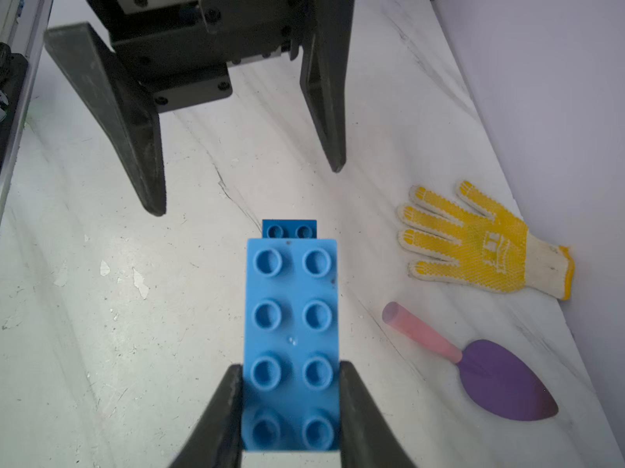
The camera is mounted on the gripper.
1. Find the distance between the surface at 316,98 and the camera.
The depth is 156 millimeters.
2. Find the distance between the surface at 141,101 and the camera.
The depth is 141 millimeters.
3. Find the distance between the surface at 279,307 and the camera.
The depth is 87 millimeters.
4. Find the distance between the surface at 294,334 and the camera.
The depth is 89 millimeters.
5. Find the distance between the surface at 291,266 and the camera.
The depth is 92 millimeters.
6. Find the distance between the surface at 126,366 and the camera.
The depth is 271 millimeters.
